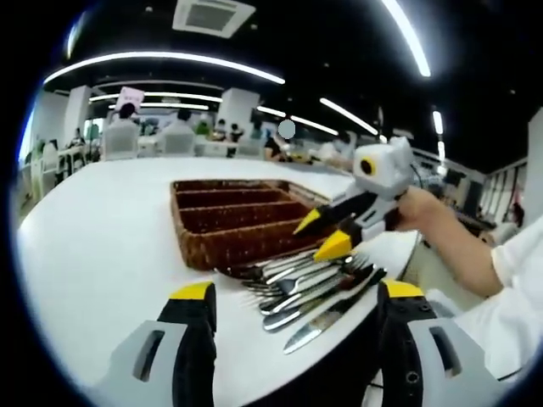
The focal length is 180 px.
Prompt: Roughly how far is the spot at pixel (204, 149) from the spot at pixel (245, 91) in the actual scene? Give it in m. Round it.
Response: 2.0

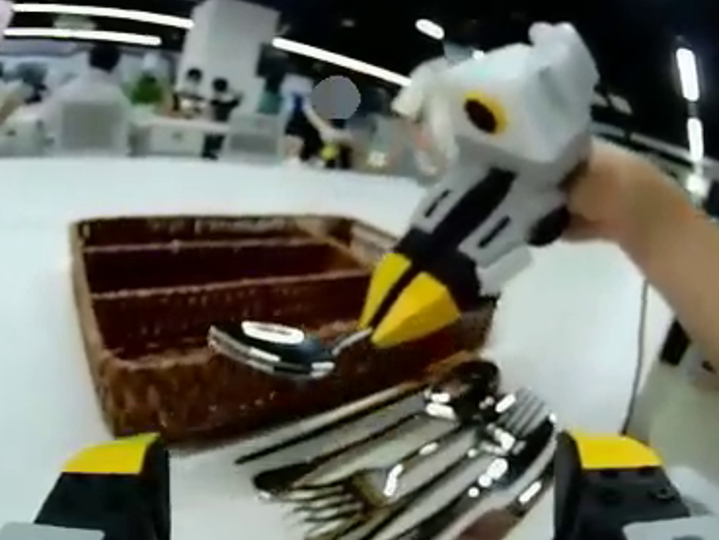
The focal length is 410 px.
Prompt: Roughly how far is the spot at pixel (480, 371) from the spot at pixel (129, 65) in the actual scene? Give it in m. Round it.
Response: 4.2

